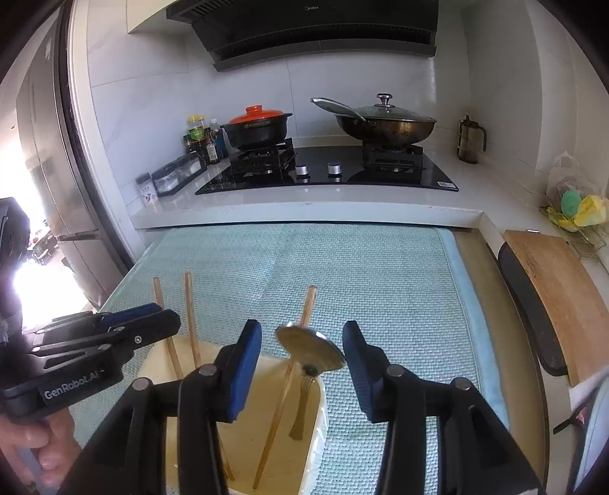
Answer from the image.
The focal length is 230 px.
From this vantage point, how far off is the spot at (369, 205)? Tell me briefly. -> From where the picture was taken, the spot at (369, 205) is about 47.5 centimetres away.
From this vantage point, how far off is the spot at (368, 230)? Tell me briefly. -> From where the picture was taken, the spot at (368, 230) is about 48.4 centimetres away.
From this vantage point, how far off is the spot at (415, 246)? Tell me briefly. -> From where the picture was taken, the spot at (415, 246) is about 43.0 centimetres away.
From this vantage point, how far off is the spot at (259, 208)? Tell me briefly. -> From where the picture was taken, the spot at (259, 208) is about 53.4 centimetres away.
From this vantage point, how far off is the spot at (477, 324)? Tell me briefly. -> From where the picture was taken, the spot at (477, 324) is about 27.8 centimetres away.
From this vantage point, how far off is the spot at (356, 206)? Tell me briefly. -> From where the picture was taken, the spot at (356, 206) is about 48.3 centimetres away.
